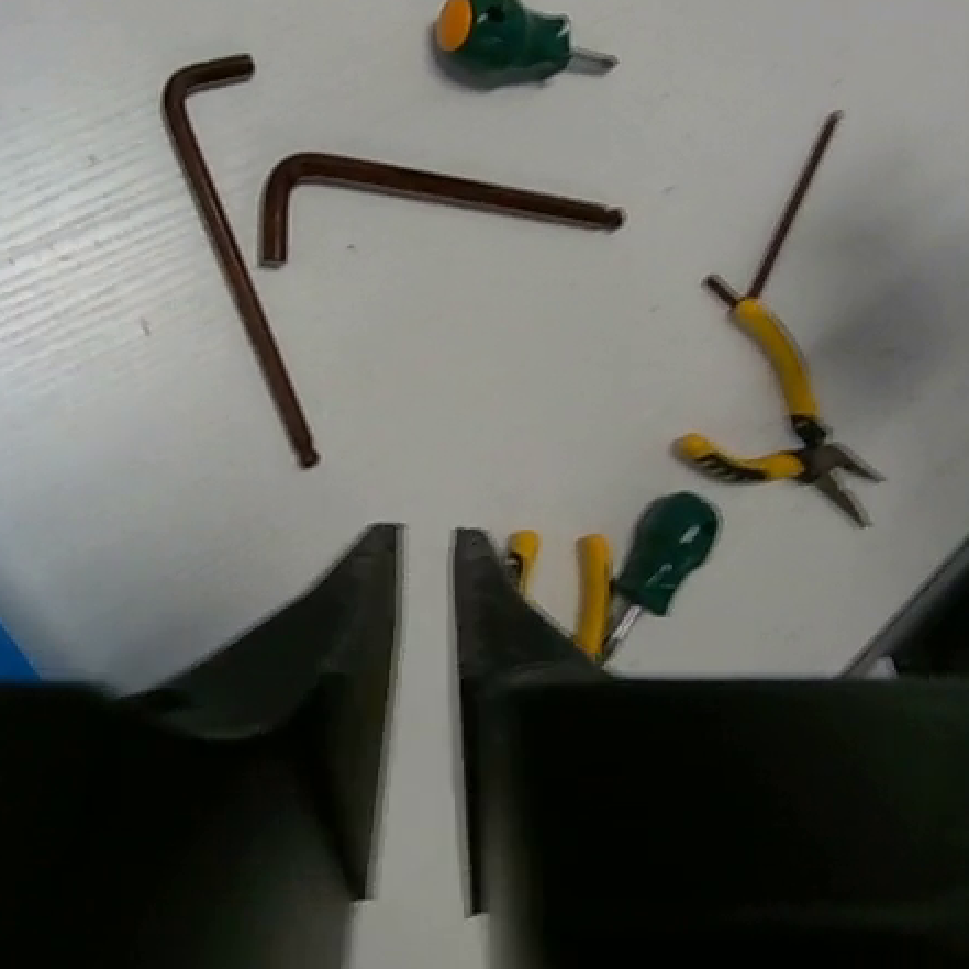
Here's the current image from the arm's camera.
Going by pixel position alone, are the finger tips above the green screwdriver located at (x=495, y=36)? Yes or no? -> no
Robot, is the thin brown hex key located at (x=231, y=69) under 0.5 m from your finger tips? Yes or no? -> yes
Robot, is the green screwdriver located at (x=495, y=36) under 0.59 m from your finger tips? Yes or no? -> yes
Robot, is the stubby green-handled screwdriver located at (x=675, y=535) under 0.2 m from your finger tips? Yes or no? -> no
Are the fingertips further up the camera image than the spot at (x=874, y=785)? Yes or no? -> yes
